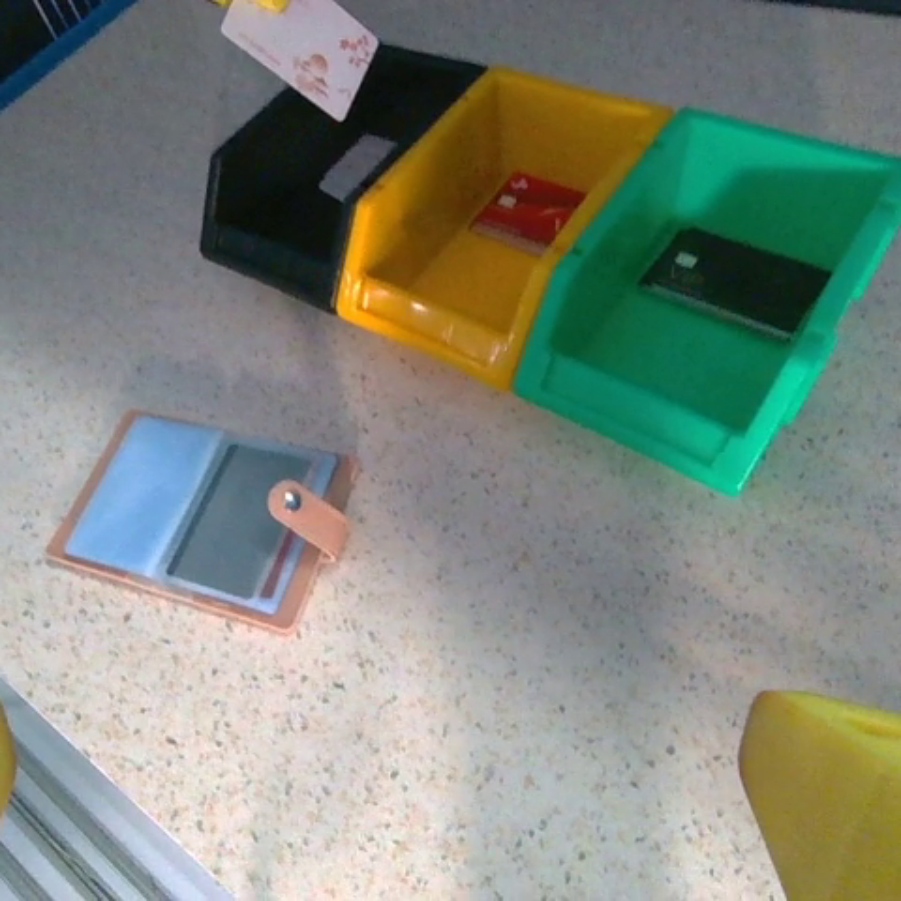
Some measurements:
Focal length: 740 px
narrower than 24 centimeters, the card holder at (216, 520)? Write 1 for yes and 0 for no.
1

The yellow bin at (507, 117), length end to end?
Approximately 18.3 centimeters.

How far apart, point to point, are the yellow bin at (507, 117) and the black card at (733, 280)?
Approximately 17.3 centimeters.

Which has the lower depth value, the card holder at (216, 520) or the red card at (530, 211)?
The card holder.

